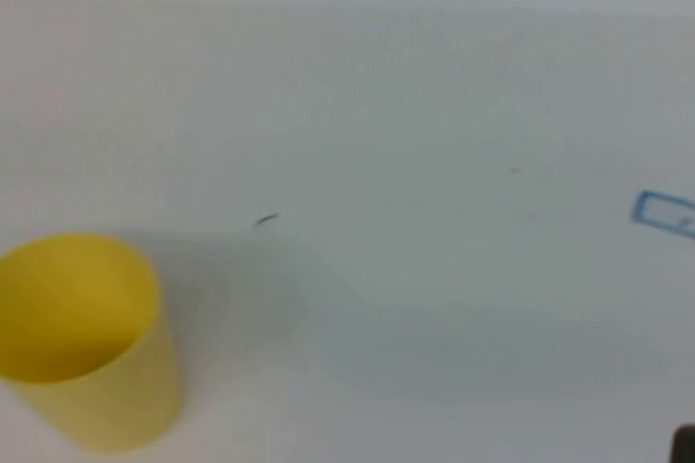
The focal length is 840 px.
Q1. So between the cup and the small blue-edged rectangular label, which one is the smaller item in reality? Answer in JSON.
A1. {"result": "small blue-edged rectangular label"}

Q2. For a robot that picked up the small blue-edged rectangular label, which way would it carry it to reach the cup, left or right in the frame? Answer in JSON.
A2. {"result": "left"}

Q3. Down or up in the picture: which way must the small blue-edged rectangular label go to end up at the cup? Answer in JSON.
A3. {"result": "down"}

